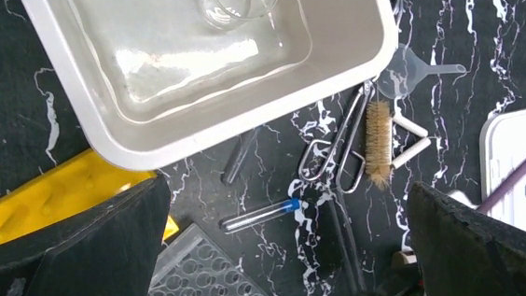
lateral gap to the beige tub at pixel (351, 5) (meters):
right by 0.047
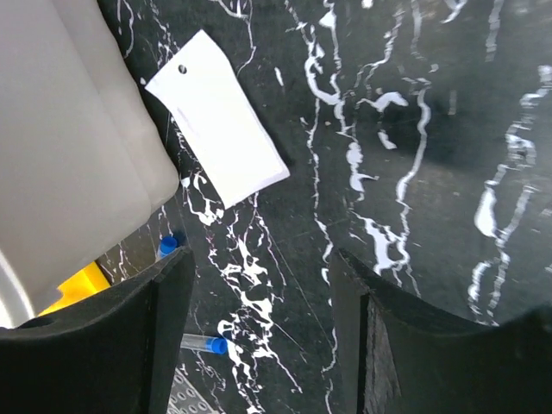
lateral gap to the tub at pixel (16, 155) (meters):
left by 0.108
